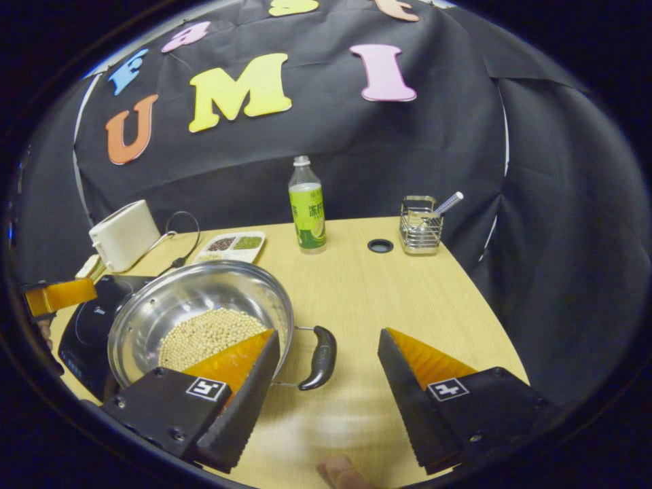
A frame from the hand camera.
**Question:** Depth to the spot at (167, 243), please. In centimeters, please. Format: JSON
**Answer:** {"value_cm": 56}

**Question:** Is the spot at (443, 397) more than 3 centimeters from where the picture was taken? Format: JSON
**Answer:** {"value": true}

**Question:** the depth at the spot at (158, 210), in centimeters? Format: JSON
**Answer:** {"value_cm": 66}

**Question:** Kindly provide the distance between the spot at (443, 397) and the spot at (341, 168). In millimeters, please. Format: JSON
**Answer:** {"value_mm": 664}

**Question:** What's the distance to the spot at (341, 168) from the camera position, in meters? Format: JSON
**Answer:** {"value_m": 0.63}

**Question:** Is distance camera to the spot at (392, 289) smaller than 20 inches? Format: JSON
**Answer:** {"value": true}

